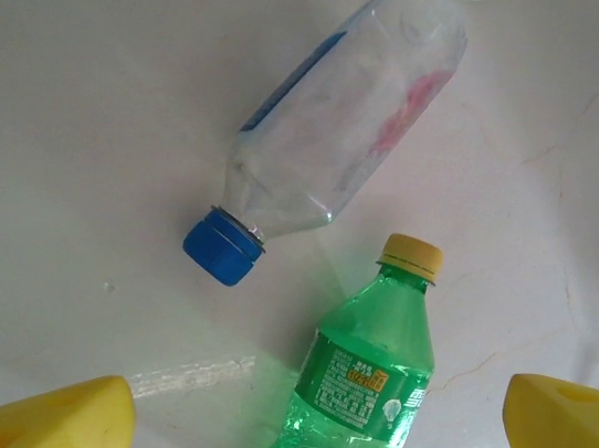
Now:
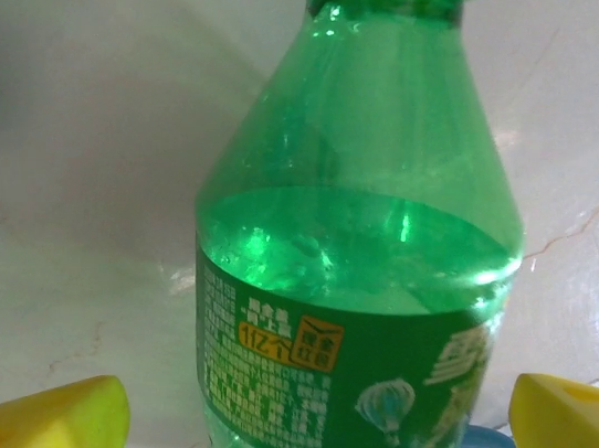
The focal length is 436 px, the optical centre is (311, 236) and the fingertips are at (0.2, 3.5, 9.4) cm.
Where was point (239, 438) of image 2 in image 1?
[331, 421]
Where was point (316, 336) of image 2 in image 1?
[378, 377]
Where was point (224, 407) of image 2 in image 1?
[327, 406]
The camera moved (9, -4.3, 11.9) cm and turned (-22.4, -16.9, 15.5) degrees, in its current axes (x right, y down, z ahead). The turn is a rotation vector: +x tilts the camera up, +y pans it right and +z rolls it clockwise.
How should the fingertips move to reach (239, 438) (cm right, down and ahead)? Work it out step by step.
In image 1: (331, 421)
Lens distortion: small
With the camera's turn undone = (331, 421) rotated by (22.4, 16.9, -15.5) degrees = (485, 218)
Parallax in x = 485 - 239 = 246 px
Pixels from centre = 485 - 311 = 174 px
Depth = (focal length · move right - pixels from centre · move ahead) / parallax = (436 · 9 - 174 · 11.9) / 246 = (3924 - 2070.6) / 246 = 1853.4 / 246 = 7.5 cm
Right of the camera = (x - centre x) · depth / focal length = (239 - 311) · 7.5 / 436 = -1.2 cm
Down from the camera = (y - centre y) · depth / focal length = (438 - 236) · 7.5 / 436 = 3.5 cm
Offset = (right, down, depth) - fingertips = (-1.2, 3.5, 7.5) - (0.2, 3.5, 9.4) = (-1.4, 0.0, -1.9) cm
Would closing now pinch that exact spot? yes
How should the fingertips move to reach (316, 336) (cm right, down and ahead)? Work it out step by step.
In image 1: (378, 377)
Lens distortion: small
With the camera's turn undone = (378, 377) rotated by (22.4, 16.9, -15.5) degrees = (530, 165)
Parallax in x = 530 - 316 = 214 px
Pixels from centre = 530 - 311 = 219 px
Depth = (focal length · move right - pixels from centre · move ahead) / parallax = (436 · 9 - 219 · 11.9) / 214 = (3924 - 2606.1) / 214 = 1317.9 / 214 = 6.2 cm
Right of the camera = (x - centre x) · depth / focal length = (316 - 311) · 6.2 / 436 = 0.1 cm
Down from the camera = (y - centre y) · depth / focal length = (336 - 236) · 6.2 / 436 = 1.4 cm
Offset = (right, down, depth) - fingertips = (0.1, 1.4, 6.2) - (0.2, 3.5, 9.4) = (-0.1, -2.1, -3.2) cm
Would closing now pinch that exact spot? no
